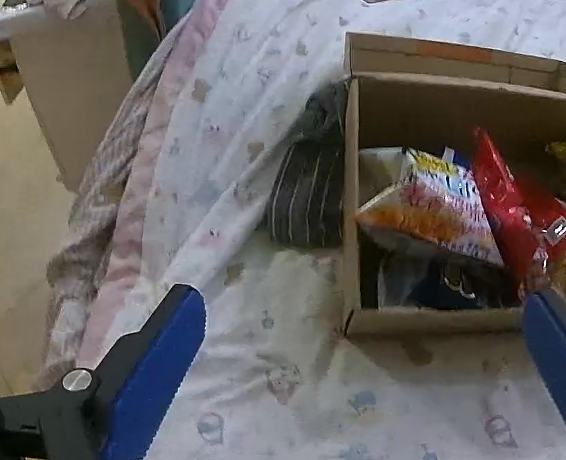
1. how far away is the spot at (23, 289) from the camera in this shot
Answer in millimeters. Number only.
937
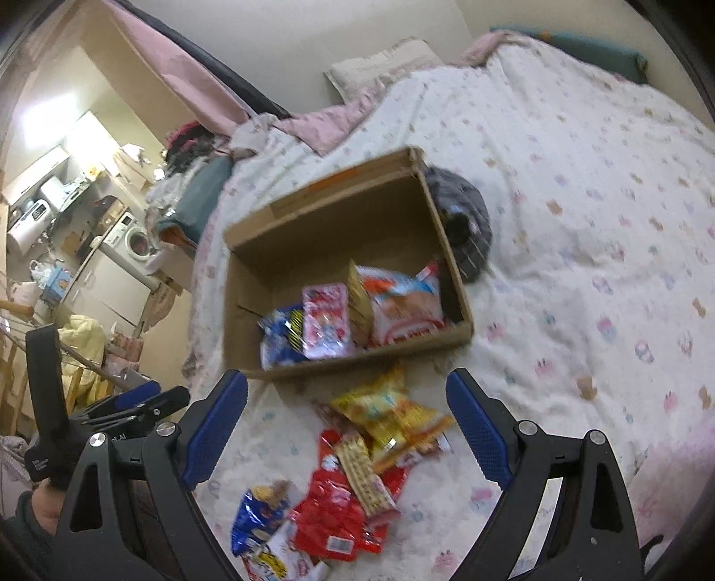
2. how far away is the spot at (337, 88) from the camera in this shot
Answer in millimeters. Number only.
1201
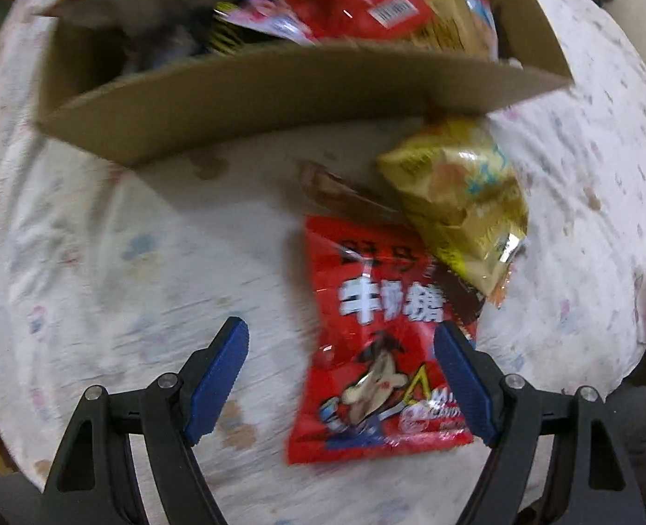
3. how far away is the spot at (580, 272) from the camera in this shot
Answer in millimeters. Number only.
160
